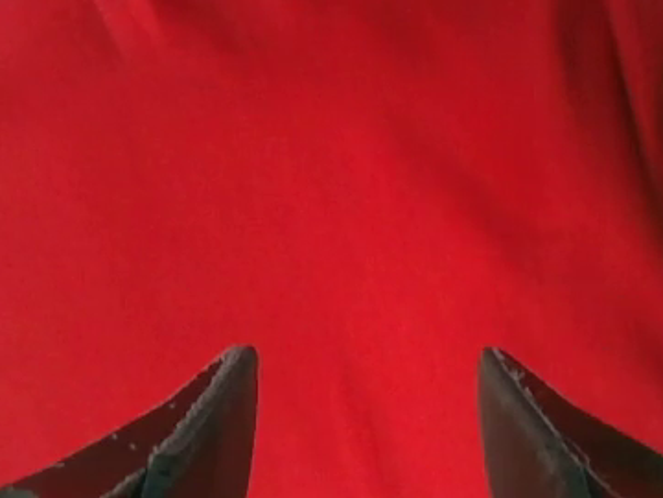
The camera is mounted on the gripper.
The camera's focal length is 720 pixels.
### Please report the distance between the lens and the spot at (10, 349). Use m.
It's roughly 0.398 metres from the lens.

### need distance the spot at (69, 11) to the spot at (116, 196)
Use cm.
I get 8.5 centimetres.

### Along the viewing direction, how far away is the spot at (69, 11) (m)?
Somewhere near 0.333 metres.

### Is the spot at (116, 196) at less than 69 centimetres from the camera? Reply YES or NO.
YES

